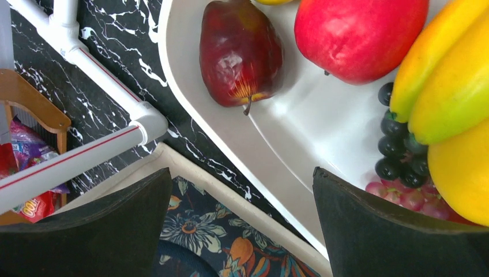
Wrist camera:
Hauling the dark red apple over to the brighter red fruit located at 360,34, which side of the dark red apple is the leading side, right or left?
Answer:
right
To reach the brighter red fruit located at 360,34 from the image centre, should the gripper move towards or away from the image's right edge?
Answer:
towards
